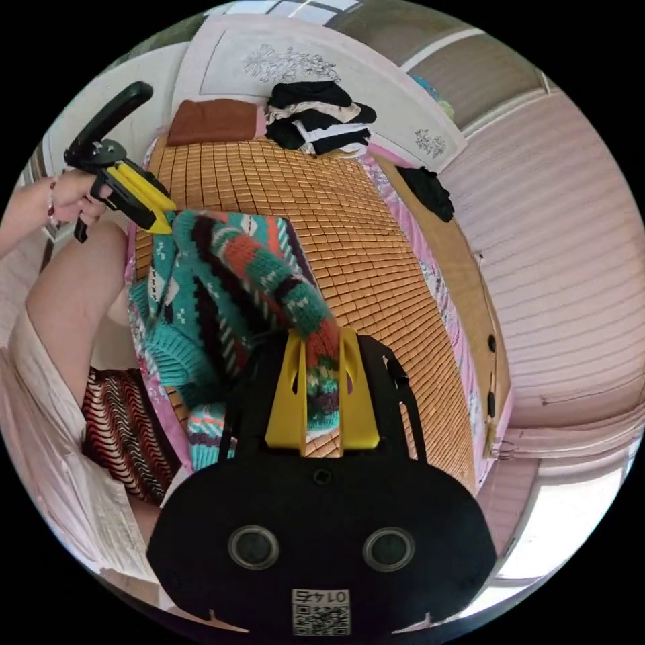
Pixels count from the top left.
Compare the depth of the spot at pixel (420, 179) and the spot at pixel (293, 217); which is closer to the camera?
The spot at pixel (293, 217)
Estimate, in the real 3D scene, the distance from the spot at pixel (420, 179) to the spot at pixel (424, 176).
Around 91 millimetres
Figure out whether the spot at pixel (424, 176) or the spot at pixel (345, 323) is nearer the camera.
The spot at pixel (345, 323)
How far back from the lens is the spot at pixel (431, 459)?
Around 477 millimetres
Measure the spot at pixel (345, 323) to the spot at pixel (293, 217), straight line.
Around 302 millimetres
